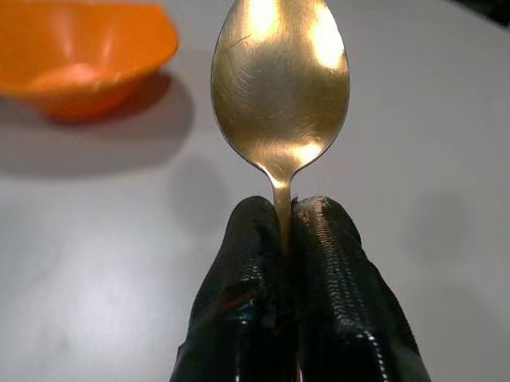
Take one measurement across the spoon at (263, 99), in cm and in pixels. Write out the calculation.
Actual size ~ 4.2 cm
Edges: (212, 77), (338, 131)
Size in the image = sqrt((338 - 212)**2 + (131 - 77)**2) = 137 px
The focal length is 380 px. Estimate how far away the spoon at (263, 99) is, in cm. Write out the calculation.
Distance = focal length * actual size / size in the image = 380 * 4.2 / 137 = 11.6 cm
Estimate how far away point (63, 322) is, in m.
0.18
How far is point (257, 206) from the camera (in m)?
0.09
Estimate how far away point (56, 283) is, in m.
0.20
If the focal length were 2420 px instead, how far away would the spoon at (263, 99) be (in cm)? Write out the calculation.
Distance = focal length * actual size / size in the image = 2420 * 4.2 / 137 = 74.2 cm
